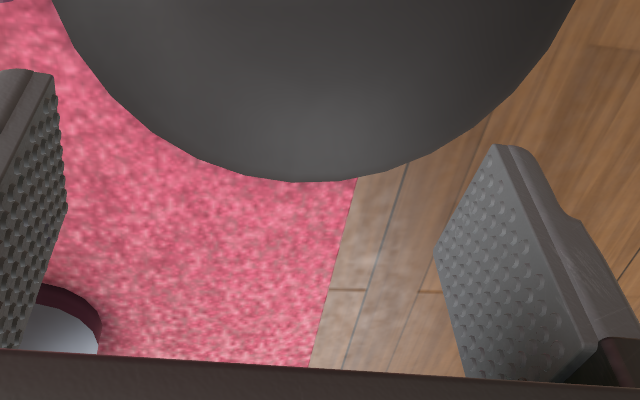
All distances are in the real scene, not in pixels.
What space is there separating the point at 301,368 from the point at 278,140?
263 millimetres

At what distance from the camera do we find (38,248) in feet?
0.371

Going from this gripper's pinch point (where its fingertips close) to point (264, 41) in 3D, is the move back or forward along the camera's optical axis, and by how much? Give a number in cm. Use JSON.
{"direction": "forward", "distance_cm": 14.6}

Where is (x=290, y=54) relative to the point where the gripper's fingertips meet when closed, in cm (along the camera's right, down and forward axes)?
(-0.4, -6.6, 15.2)

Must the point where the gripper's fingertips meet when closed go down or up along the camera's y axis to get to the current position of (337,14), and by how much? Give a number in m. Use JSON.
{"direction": "up", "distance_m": 0.083}

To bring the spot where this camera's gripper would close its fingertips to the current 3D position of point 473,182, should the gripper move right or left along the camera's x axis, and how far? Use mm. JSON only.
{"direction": "right", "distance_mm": 46}

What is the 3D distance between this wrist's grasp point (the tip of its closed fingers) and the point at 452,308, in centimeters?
5.3

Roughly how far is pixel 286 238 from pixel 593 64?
1031 mm

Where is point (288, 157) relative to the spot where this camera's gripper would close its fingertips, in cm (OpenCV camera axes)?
(-0.8, -2.0, 20.6)

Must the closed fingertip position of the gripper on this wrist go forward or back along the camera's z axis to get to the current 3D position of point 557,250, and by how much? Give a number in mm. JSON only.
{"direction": "back", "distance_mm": 25}

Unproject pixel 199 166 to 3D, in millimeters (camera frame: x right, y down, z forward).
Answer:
(-80, -22, 378)

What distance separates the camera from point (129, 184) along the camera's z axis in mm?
381

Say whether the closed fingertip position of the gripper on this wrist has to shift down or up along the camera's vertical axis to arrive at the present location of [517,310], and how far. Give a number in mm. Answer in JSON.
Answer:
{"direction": "down", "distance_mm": 26}

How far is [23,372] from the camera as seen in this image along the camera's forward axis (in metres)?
0.060

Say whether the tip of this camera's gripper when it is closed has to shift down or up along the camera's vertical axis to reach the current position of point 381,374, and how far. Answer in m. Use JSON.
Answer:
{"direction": "down", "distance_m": 0.027}

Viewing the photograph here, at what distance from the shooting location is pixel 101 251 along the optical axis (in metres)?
0.415

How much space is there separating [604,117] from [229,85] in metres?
1.225

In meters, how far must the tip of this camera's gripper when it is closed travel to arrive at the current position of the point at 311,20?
0.163

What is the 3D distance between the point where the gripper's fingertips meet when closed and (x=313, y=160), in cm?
21.0

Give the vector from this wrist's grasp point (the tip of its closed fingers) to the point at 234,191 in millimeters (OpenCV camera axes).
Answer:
(-49, -1, 264)
